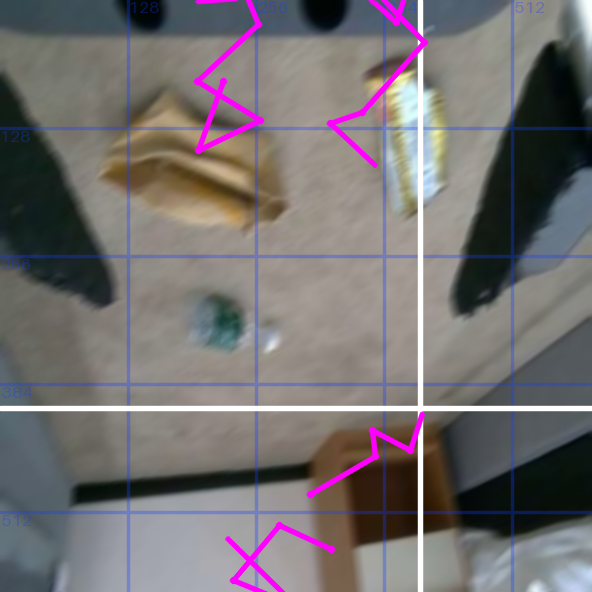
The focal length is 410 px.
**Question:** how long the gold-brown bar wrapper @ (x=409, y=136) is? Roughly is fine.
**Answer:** around 0.16m

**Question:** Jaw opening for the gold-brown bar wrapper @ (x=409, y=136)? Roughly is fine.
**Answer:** around 0.07m

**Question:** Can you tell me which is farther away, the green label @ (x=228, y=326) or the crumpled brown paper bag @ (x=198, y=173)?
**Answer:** the green label

